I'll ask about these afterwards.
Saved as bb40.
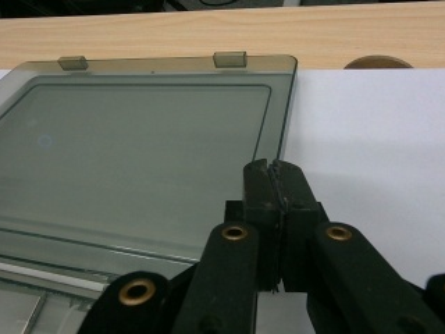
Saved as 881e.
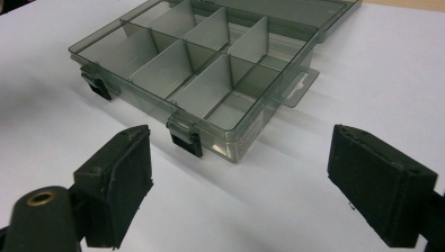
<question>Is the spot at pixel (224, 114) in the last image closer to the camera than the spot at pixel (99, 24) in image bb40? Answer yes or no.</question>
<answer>yes</answer>
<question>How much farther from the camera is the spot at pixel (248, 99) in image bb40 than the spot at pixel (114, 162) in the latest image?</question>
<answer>10.0 cm</answer>
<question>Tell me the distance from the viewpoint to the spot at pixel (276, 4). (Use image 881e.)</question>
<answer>roughly 31.2 cm</answer>
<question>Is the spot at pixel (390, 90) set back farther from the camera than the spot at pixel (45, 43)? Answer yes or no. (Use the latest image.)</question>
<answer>no</answer>
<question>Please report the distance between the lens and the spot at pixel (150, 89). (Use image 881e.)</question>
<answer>roughly 20.9 cm</answer>
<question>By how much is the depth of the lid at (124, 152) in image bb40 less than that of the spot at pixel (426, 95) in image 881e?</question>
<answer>2.9 cm</answer>
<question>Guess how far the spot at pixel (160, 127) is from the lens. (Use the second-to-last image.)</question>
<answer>roughly 17.3 cm</answer>
